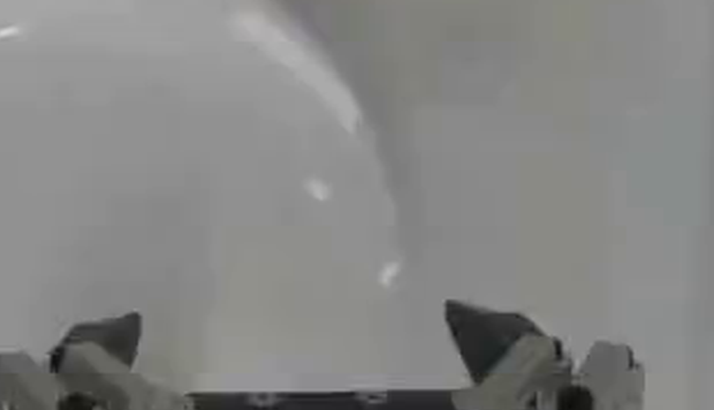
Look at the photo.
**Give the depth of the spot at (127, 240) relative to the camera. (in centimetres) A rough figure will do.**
around 36 centimetres

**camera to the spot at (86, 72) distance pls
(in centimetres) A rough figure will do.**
around 34 centimetres

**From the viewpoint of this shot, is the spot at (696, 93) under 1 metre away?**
yes

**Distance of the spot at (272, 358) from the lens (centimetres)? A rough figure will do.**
around 39 centimetres

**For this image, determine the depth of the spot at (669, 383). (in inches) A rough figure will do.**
around 20 inches

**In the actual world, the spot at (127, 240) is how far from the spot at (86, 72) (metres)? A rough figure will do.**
around 0.08 metres

